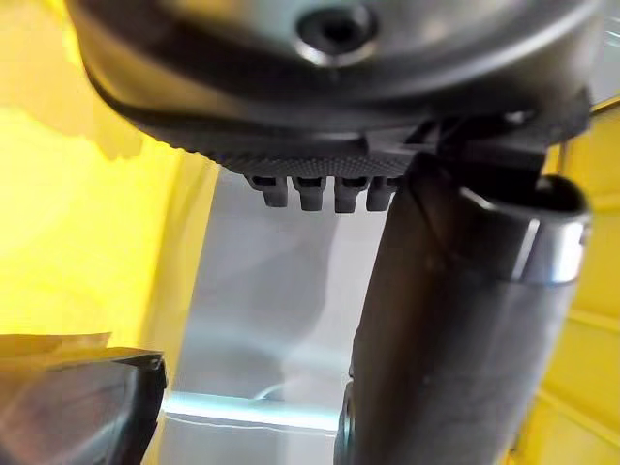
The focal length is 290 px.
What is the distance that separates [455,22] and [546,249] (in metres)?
0.034

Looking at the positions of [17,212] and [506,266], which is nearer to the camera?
[506,266]

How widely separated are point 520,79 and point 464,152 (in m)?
0.013

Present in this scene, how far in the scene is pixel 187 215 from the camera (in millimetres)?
425

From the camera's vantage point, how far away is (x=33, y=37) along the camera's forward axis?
140 millimetres

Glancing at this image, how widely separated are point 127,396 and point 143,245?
14.8cm

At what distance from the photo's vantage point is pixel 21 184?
0.498 ft

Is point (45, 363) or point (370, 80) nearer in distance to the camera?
point (370, 80)

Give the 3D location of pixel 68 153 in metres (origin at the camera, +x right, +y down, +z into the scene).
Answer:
(-0.163, -0.061, 0.182)

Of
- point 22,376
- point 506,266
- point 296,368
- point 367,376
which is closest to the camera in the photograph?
point 506,266

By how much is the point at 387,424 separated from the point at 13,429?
0.171m

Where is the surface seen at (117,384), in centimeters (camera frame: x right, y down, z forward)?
(-15.1, 9.8, 21.0)

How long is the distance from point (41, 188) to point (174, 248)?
0.236 metres

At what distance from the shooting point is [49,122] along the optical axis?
163mm

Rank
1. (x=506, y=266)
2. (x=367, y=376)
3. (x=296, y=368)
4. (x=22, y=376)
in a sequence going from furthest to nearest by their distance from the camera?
(x=296, y=368), (x=22, y=376), (x=367, y=376), (x=506, y=266)

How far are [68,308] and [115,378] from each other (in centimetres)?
6.0

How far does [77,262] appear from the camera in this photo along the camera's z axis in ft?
0.679

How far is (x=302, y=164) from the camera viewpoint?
71 mm

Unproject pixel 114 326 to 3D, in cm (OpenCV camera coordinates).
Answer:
(-19.9, 7.3, 27.4)

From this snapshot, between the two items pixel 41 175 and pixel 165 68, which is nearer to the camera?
pixel 165 68

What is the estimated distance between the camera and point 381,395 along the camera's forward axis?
0.206 feet

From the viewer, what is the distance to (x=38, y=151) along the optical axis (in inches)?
6.25

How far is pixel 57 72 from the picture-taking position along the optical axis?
0.161 m
